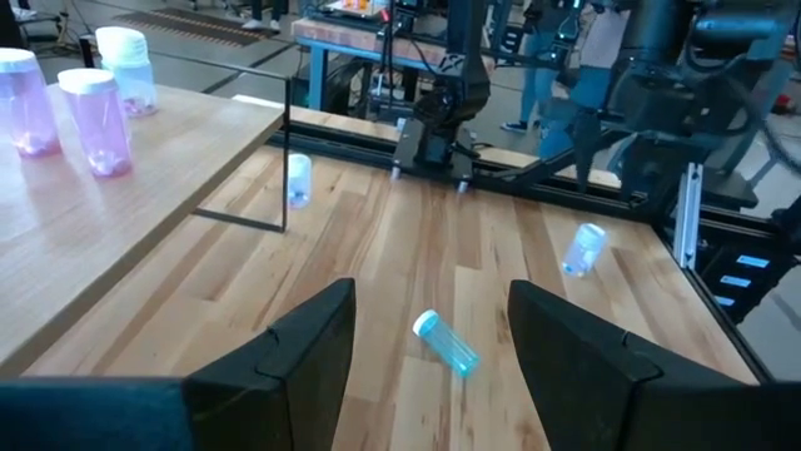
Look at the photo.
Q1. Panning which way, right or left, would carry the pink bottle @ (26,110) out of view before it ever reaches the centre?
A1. Right

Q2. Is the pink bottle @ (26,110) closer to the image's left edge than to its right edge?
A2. Yes

